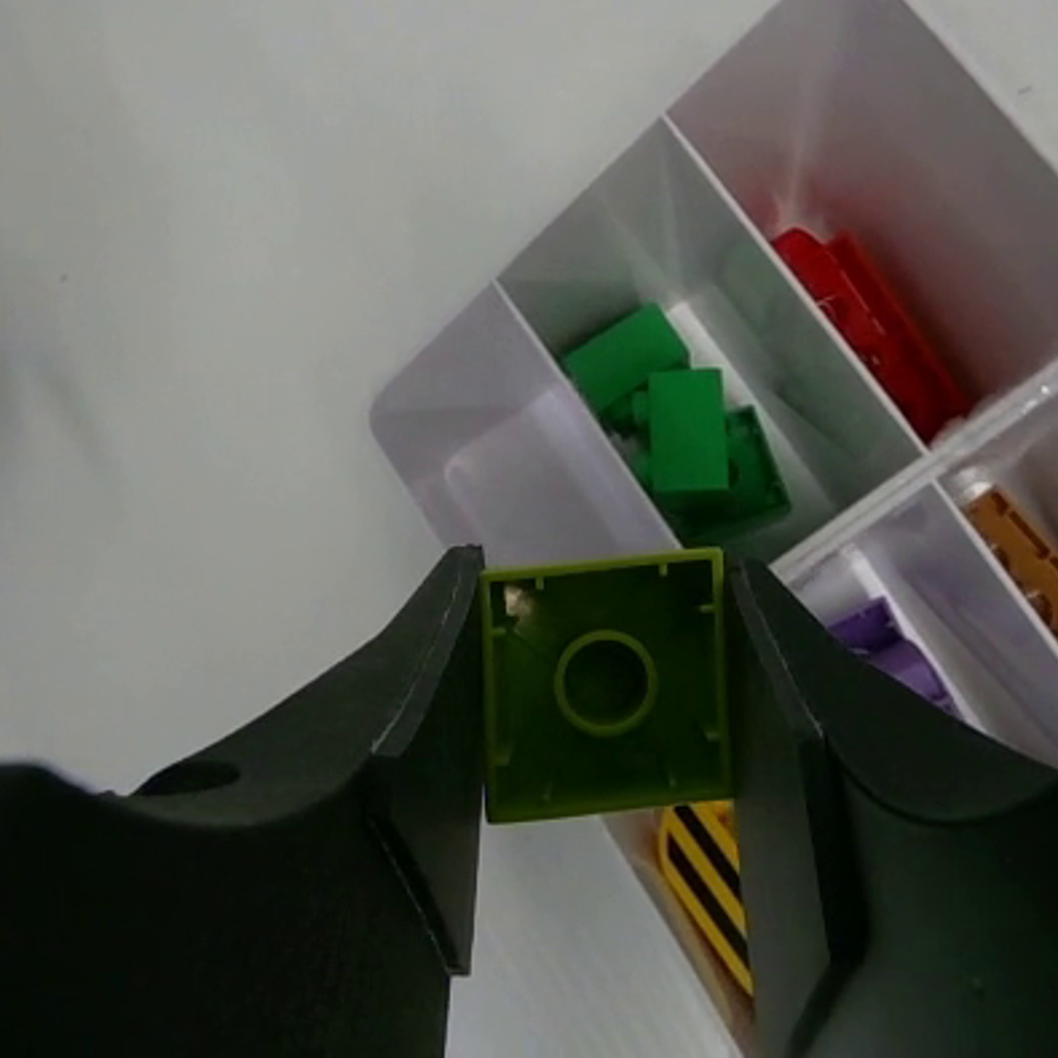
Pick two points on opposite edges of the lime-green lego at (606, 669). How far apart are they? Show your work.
Real size ~ 3.1 cm
Opposite edges: (602, 565), (612, 813)
Apparent size = sqrt((612 - 602)**2 + (813 - 565)**2) = 248 px
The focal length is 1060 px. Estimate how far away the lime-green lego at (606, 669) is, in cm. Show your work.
Depth = focal length * real size / apparent size = 1060 * 3.1 / 248 = 13.2 cm
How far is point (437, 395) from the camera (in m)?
0.28
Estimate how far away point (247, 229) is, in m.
0.36
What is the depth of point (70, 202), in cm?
36.5
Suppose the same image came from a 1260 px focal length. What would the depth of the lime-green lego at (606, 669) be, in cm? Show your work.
Depth = focal length * real size / apparent size = 1260 * 3.1 / 248 = 15.8 cm
